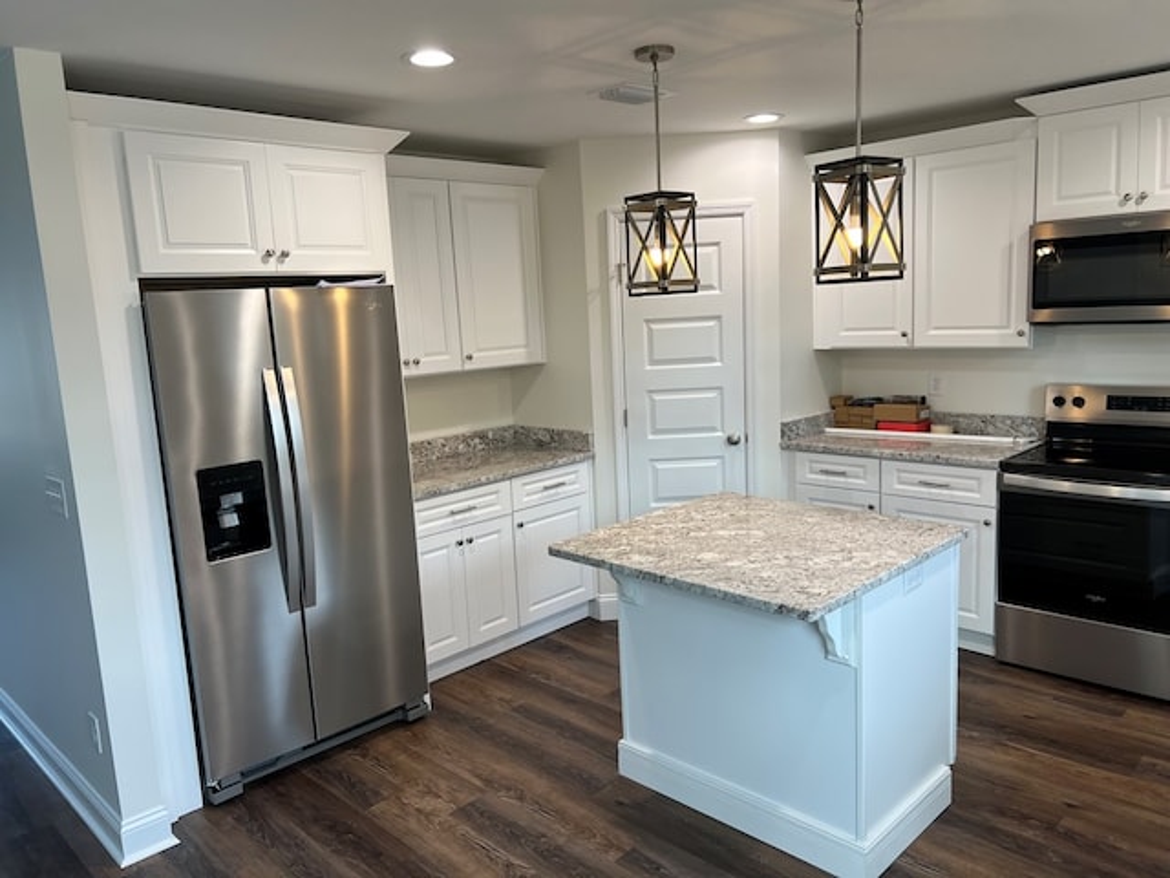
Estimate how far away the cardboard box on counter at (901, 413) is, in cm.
434.4
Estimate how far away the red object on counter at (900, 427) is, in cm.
431.2
